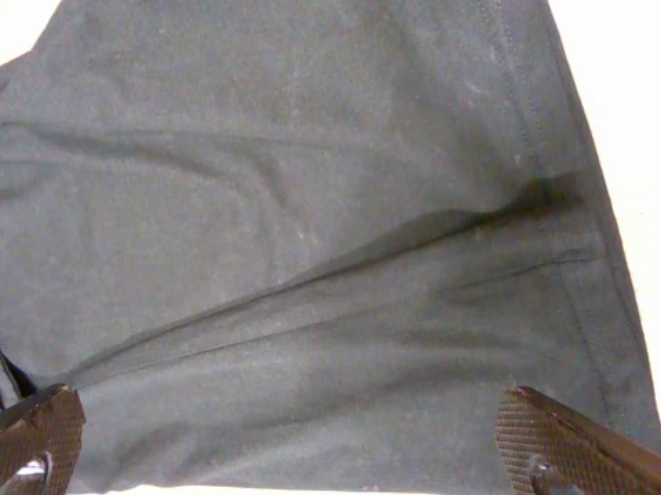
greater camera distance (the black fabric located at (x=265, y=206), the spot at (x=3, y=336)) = spot at (x=3, y=336)
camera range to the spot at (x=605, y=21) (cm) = 17.9
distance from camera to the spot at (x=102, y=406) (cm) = 32.2
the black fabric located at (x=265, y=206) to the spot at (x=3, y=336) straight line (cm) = 27.0
